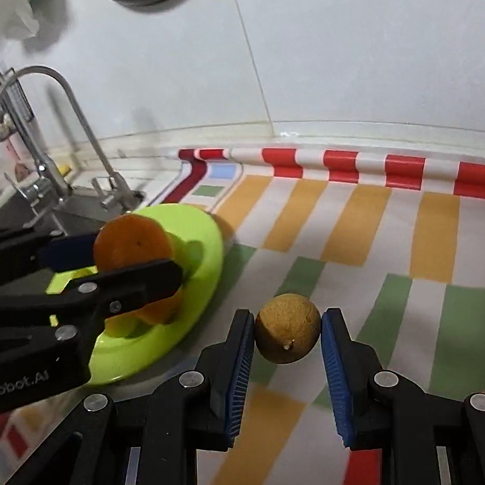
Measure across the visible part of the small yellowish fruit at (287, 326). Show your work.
True span ≈ 2.7 cm
Endpoints: (287, 293), (287, 364)
Span in the image = 364 - 293 = 71 px
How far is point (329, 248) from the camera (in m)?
0.279
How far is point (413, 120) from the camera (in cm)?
28.5
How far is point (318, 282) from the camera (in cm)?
25.4
